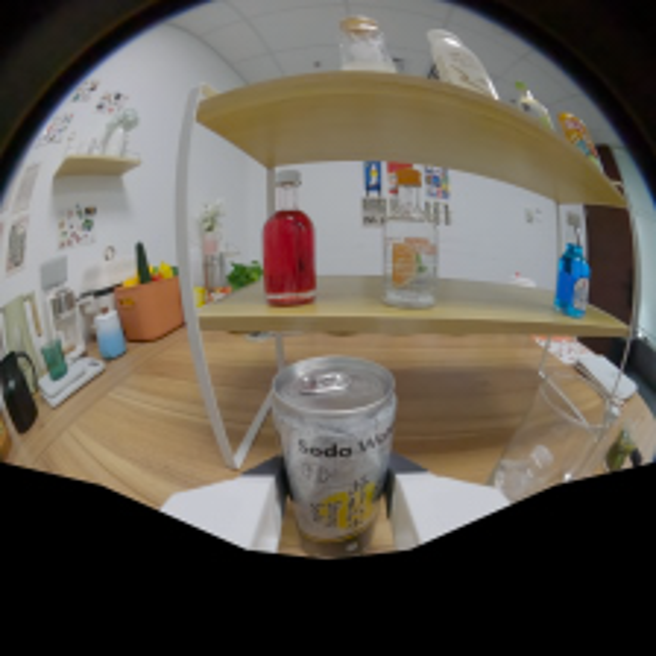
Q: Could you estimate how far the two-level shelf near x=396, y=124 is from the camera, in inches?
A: 6.4 inches.
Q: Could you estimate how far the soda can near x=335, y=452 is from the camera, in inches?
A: 3.4 inches.
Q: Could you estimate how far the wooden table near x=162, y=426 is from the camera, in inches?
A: 10.4 inches.
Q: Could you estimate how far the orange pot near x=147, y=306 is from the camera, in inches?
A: 20.1 inches.
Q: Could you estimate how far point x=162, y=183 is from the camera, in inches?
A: 33.9 inches.
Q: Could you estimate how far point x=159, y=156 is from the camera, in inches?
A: 30.4 inches.
